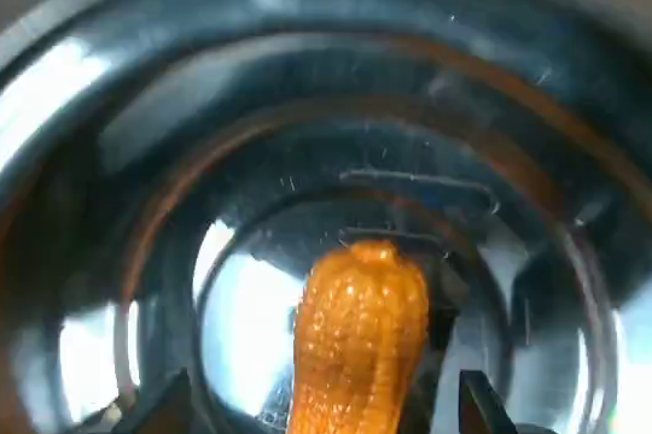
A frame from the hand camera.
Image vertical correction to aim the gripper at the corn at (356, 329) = Up
